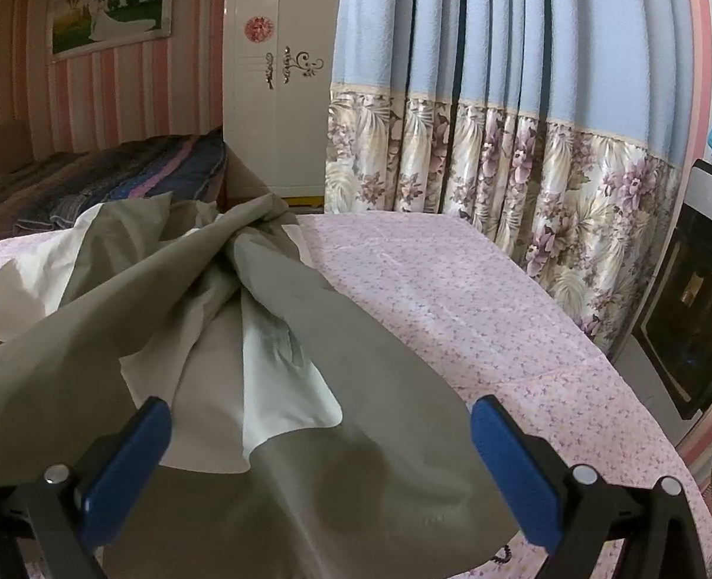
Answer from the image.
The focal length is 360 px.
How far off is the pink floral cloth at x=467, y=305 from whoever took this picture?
around 426 millimeters

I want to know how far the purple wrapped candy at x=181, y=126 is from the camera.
not in this picture

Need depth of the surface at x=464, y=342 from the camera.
around 361 millimeters

